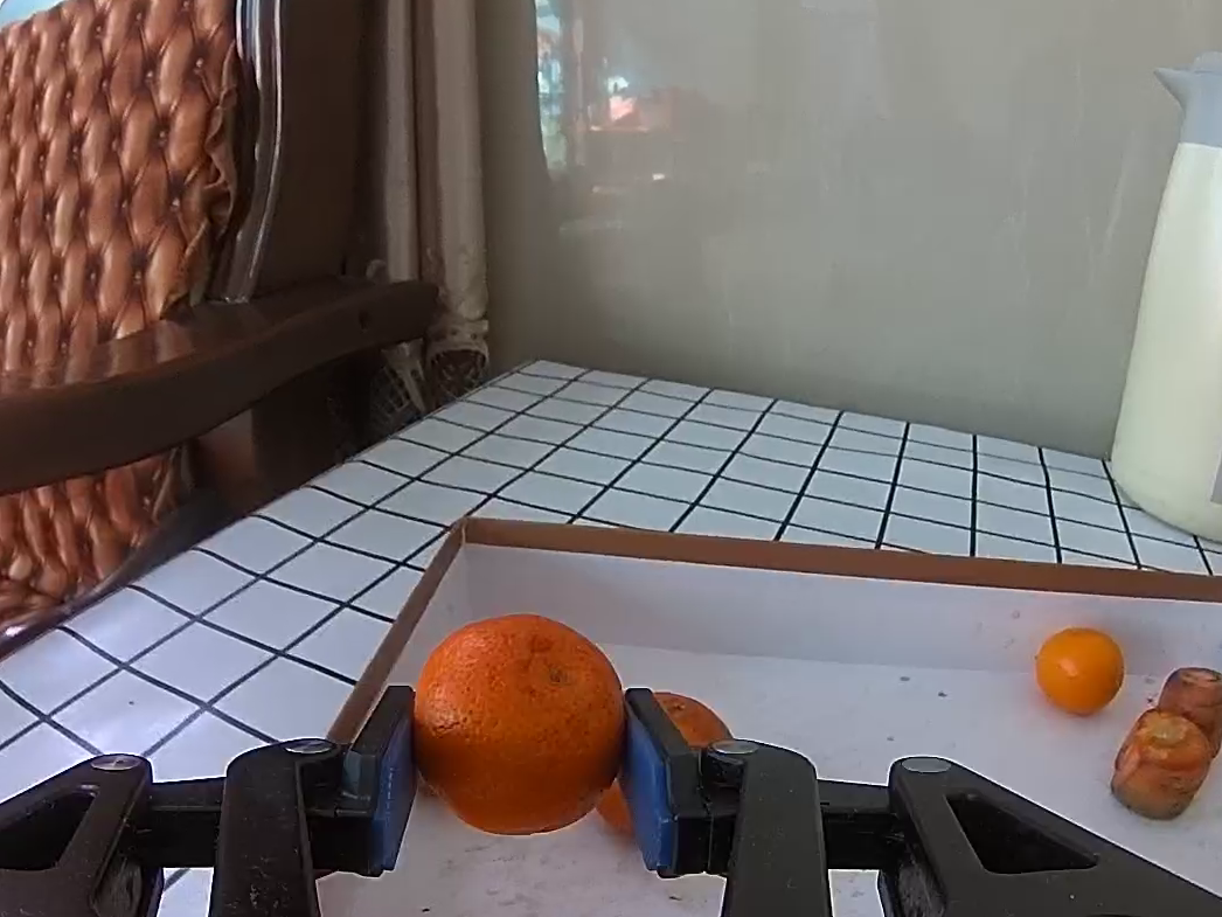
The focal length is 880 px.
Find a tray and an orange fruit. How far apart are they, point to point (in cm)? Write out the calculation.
Tray: at (855, 659), depth ≈ 30.1 cm
Orange fruit: at (518, 722), depth ≈ 12.9 cm
Offset across the image ≈ 12.6 cm
Depth offset = 30.1 − 12.9 = 17.2 cm
Straight-line distance = √(offset across the image² + depth offset²) = √(12.6² + 17.2²) = 21.3 cm
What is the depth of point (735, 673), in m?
0.301
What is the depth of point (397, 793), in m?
0.114
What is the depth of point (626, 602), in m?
0.311
